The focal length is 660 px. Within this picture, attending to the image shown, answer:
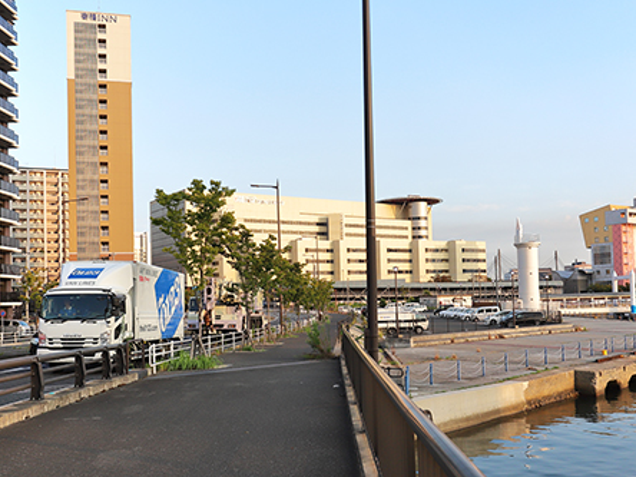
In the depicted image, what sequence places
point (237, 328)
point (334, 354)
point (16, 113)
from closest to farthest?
point (334, 354) → point (237, 328) → point (16, 113)

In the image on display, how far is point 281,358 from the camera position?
27.2 metres

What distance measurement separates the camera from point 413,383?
92.5 ft

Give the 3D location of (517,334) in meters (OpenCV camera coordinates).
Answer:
(17.65, 8.49, 58.68)

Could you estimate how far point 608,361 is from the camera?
37.6 m

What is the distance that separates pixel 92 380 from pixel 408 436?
14132 millimetres

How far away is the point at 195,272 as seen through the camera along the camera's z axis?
35.0 m

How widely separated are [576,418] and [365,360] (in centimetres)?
2215

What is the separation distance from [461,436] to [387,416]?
1881cm

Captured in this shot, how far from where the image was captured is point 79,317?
67.8ft

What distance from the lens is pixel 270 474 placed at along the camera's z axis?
297 inches

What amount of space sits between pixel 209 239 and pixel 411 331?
28311 millimetres

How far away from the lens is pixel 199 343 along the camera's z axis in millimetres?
25813

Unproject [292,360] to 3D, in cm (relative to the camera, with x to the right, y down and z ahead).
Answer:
(-101, 487, 2633)

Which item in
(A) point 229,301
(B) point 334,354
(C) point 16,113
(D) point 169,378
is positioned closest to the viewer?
(D) point 169,378

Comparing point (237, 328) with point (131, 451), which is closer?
point (131, 451)

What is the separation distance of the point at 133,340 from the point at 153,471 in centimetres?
1552

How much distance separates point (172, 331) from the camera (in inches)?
1088

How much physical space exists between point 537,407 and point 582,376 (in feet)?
15.6

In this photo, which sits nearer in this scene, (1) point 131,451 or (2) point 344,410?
(1) point 131,451

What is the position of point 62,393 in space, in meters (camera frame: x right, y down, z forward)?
(-5.26, 3.18, 13.46)

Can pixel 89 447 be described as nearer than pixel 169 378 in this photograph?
Yes

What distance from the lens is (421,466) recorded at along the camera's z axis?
397 centimetres
